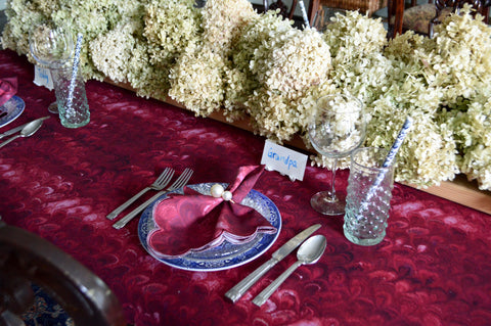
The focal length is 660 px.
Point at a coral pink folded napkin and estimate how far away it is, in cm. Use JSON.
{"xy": [207, 219], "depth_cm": 106.5}
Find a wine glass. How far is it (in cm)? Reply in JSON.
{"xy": [336, 141], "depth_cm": 107.9}
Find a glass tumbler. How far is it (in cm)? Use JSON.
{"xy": [368, 196], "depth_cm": 102.4}
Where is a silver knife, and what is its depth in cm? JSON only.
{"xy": [269, 264], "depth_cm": 98.7}
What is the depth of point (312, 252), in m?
1.021
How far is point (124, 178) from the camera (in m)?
1.222
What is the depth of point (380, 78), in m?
1.177
